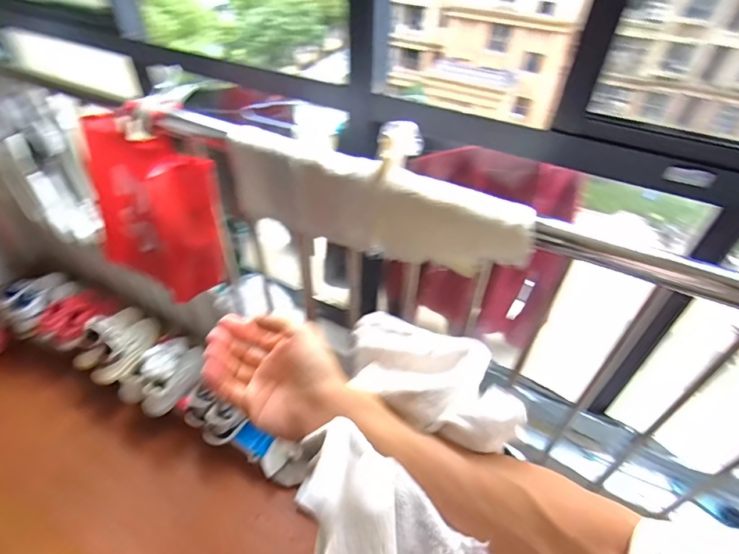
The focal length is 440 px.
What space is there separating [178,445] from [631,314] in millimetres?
1426

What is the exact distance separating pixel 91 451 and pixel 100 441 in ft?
0.121

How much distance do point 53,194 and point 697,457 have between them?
198.4cm

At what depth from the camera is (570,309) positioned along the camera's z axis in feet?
3.747

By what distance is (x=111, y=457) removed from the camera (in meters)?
1.433

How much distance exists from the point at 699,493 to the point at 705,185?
2.541 ft

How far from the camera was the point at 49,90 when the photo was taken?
1048 millimetres

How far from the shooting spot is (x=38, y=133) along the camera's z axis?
1.246 m

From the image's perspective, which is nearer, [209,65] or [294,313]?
[209,65]

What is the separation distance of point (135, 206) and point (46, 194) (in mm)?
660

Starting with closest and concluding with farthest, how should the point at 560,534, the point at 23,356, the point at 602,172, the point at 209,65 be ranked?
the point at 560,534, the point at 602,172, the point at 209,65, the point at 23,356

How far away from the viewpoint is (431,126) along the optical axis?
85.2 centimetres

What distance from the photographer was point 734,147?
2.099 ft

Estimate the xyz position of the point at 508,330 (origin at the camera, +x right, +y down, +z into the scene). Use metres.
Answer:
(0.399, 0.153, 1.289)

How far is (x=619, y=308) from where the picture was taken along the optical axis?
1.081m

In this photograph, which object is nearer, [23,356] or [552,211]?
[552,211]

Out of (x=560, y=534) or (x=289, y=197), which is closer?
(x=560, y=534)

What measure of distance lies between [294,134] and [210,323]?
68.9cm

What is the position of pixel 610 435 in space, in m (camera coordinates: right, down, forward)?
(0.586, 0.386, 1.092)

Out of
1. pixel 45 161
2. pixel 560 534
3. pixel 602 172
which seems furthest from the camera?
pixel 45 161

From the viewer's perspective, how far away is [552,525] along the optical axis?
318mm

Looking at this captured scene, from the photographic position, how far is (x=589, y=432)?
1.107 meters

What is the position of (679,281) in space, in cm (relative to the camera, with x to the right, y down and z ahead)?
(42.9, 0.6, 62.4)
